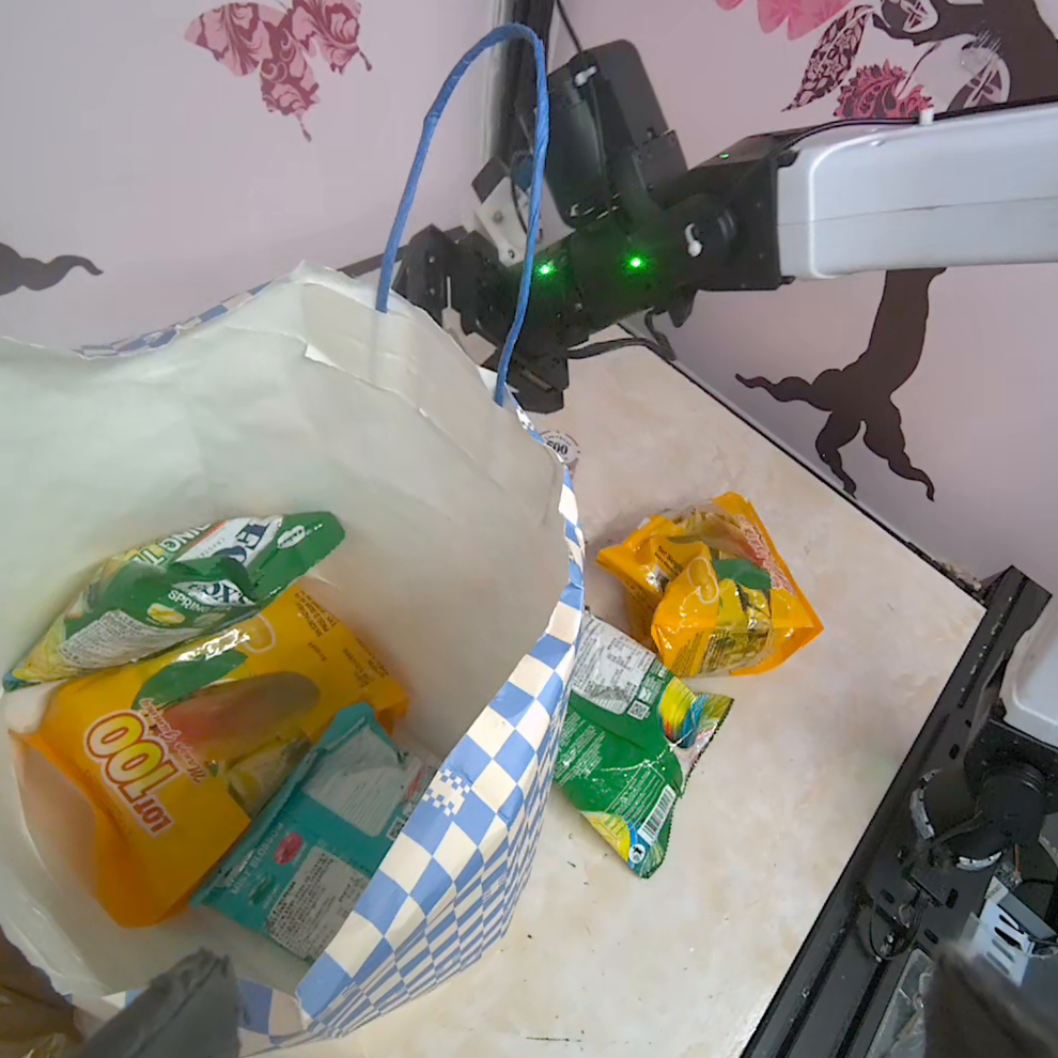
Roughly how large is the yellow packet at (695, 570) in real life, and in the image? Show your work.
Physical span ≈ 13.9 cm
Endpoints: (663, 515), (756, 673)
Span in the image = √((756 - 663)² + (673 - 515)²) = 183 px
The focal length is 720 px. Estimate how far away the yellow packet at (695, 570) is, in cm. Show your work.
Depth = focal length × physical span / span in the image = 720 × 13.9 / 183 = 54.7 cm
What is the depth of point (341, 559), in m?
0.46
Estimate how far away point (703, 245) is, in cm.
36.2
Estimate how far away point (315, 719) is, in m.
0.44
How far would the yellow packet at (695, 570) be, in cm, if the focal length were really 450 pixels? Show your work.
Depth = focal length × physical span / span in the image = 450 × 13.9 / 183 = 34.2 cm
